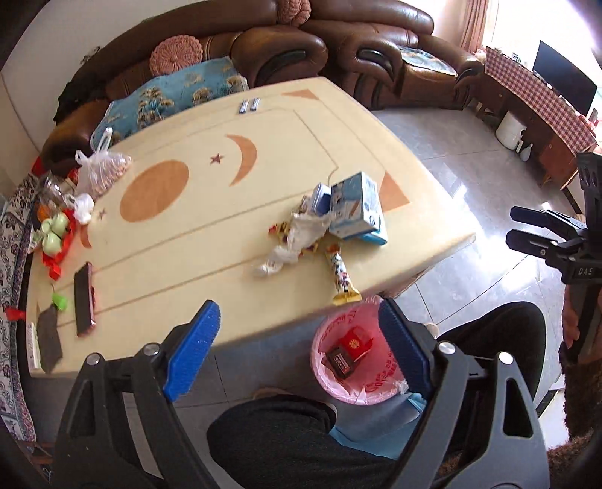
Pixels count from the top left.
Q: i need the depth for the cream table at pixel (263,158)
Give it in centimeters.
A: It's about 50.6 cm away.
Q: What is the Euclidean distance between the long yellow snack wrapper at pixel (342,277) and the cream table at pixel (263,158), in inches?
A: 13.2 in
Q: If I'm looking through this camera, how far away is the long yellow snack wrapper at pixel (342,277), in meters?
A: I'd say 0.325 m.
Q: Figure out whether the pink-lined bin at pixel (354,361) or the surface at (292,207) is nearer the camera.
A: It's the surface at (292,207).
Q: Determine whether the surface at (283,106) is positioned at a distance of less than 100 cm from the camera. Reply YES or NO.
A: YES
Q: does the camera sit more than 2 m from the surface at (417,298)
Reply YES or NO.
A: NO
